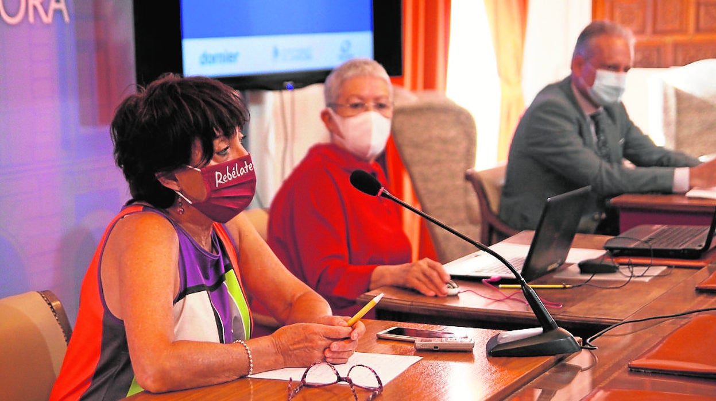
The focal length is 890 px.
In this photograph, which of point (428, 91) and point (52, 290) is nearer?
point (52, 290)

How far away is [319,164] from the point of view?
2771mm

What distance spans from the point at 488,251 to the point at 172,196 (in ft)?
2.16

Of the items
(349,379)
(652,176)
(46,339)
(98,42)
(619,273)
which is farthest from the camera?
(652,176)

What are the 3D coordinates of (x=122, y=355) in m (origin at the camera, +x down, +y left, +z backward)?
(0.30, 0.46, -1.74)

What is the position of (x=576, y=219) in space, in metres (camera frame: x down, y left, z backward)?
(0.05, -0.60, -2.44)

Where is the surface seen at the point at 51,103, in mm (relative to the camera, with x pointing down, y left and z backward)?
(-308, 975, -2846)

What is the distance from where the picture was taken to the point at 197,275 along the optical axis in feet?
5.96

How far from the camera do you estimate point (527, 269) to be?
88.7 inches

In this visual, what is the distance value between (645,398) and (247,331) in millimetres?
936

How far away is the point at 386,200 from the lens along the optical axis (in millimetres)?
2904

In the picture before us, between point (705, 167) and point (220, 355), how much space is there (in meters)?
2.73

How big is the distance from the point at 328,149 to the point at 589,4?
449 cm

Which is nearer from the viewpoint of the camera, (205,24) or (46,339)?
(46,339)

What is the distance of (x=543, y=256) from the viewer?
7.60 ft

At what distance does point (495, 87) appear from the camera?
5.89 meters

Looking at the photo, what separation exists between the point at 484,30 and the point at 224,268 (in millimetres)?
4092

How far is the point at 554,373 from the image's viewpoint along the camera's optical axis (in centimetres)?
159

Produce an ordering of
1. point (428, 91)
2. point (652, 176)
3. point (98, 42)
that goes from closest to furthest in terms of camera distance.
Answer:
point (98, 42)
point (652, 176)
point (428, 91)

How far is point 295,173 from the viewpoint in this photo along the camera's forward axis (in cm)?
279

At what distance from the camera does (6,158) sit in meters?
2.70

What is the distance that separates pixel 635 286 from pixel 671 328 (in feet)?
1.50
